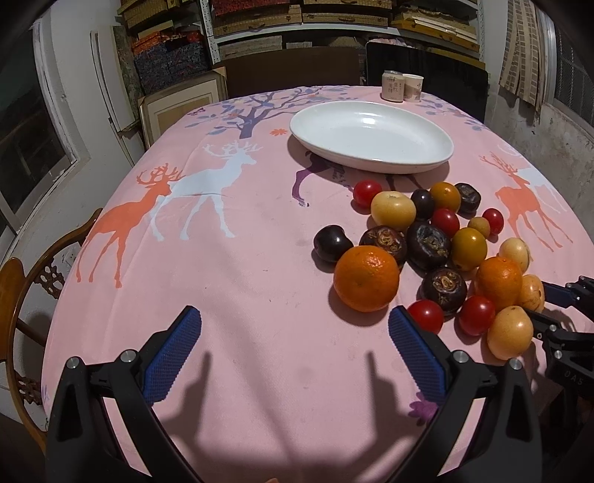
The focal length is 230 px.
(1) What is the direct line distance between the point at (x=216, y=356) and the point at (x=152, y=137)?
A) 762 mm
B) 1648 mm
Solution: B)
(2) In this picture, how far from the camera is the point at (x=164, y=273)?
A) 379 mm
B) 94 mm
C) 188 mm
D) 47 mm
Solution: C)
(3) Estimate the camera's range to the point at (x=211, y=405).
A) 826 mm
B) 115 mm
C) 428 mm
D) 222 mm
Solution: B)
